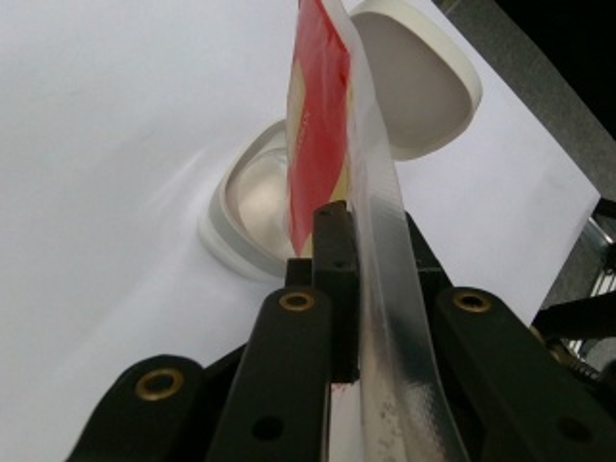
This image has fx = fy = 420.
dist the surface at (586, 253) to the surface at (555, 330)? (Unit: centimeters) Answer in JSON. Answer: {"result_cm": 108.2}
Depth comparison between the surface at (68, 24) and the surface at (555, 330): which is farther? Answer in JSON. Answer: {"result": "surface at (555, 330)"}
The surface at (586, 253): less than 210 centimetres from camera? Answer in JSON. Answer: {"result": true}
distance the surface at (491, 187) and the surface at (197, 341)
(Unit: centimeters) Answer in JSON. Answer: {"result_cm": 29.9}
